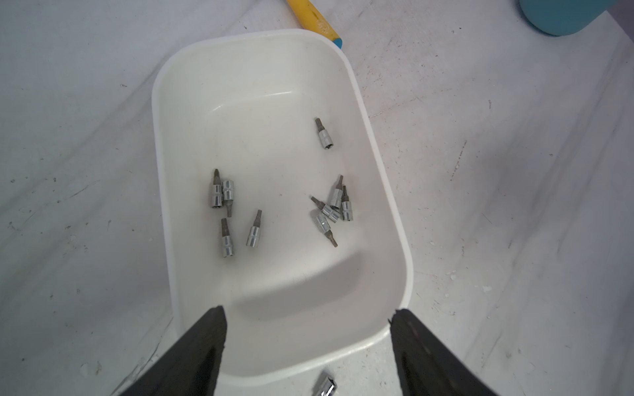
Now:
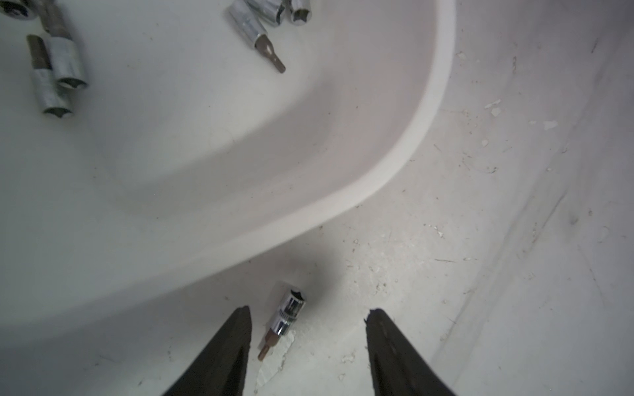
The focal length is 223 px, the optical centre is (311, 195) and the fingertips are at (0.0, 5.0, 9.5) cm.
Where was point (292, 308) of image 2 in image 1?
[329, 391]
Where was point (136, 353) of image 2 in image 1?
out of view
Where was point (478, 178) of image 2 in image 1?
[444, 317]
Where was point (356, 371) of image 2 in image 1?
out of view
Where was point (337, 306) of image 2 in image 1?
[355, 394]
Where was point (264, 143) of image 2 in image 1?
[321, 283]
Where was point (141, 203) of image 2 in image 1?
[252, 310]
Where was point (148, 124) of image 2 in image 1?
[264, 265]
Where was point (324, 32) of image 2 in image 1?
[359, 228]
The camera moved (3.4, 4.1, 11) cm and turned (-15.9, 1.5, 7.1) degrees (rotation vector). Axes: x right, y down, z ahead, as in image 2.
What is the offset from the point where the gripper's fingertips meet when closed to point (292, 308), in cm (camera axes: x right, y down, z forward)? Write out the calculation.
In image 1: (329, 391)
Lens distortion: small
Without the rotation = (329, 391) rotated by (15.9, -1.5, -7.1) degrees = (337, 298)
Shift in x = 337 - 292 = 45 px
Pixels from centre = 337 - 311 = 26 px
Depth = (focal length × move right - pixels from centre × move ahead) / shift = (223 × 3.4 - 26 × 11) / 45 = (758.2 - 286) / 45 = 472.2 / 45 = 10.5 cm
Right of the camera ≈ -0.9 cm
Down from the camera ≈ 5.0 cm
Offset = (right, down, depth) - fingertips = (-0.9, 5.0, 10.5) - (0.0, 5.0, 9.5) = (-0.9, 0.0, 1.0) cm
Is that point where the fingertips would close? maybe
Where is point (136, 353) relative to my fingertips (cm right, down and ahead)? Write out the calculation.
In image 1: out of view, so can't triangulate
Estimated depth ≈ 11.6 cm
Right of the camera ≈ -9.2 cm
Down from the camera ≈ 7.8 cm
Offset = (right, down, depth) - fingertips = (-9.2, 7.8, 11.6) - (0.0, 5.0, 9.5) = (-9.2, 2.8, 2.1) cm
Is that point where the fingertips would close? no
